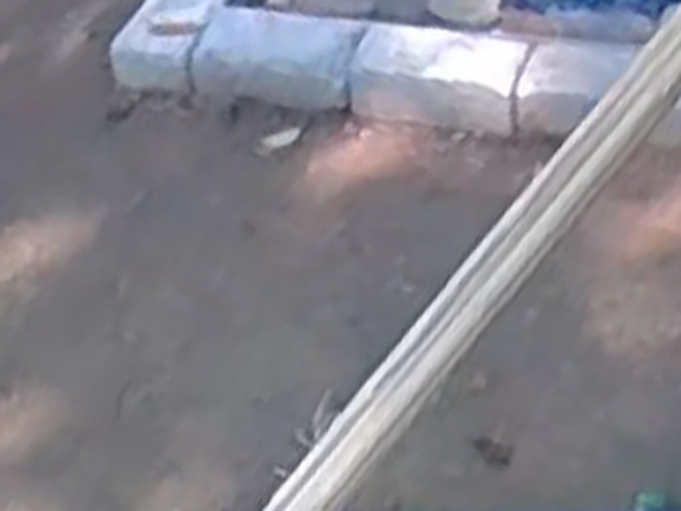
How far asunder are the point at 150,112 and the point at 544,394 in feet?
2.43

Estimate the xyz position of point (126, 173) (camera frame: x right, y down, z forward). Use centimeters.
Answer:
(-26.9, -10.3, 202.9)

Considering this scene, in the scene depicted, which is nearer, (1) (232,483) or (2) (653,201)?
(1) (232,483)

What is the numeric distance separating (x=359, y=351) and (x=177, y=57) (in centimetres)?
63.9

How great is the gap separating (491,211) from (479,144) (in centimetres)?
11.6

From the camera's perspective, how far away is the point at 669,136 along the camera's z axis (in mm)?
1936

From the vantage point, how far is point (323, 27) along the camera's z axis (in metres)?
2.11

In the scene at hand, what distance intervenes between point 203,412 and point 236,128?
535 millimetres

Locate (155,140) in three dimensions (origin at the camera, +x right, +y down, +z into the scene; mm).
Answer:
(-238, -148, 2071)

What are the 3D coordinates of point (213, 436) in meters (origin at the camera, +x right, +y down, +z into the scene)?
(-0.127, 0.183, 1.606)

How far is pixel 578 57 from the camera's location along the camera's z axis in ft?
6.74

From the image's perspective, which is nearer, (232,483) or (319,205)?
(232,483)

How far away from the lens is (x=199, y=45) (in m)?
2.15

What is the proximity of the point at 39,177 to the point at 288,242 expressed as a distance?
40.8 centimetres

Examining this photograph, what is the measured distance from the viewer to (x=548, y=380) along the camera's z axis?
165.9 centimetres

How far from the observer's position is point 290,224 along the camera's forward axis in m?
1.90

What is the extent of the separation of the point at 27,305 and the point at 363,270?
388 millimetres

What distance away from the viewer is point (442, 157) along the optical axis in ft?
6.59

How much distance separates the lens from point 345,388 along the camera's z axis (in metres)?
1.66

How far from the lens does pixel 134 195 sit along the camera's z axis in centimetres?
199.1
